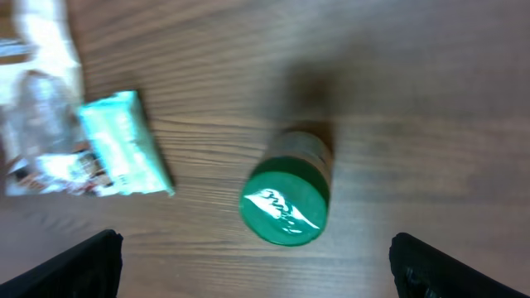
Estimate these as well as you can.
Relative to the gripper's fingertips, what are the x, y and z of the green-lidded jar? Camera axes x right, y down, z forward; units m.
(0.014, -0.001, 0.081)
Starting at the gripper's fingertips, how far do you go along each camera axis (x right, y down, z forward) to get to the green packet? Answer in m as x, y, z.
(-0.150, -0.048, 0.185)
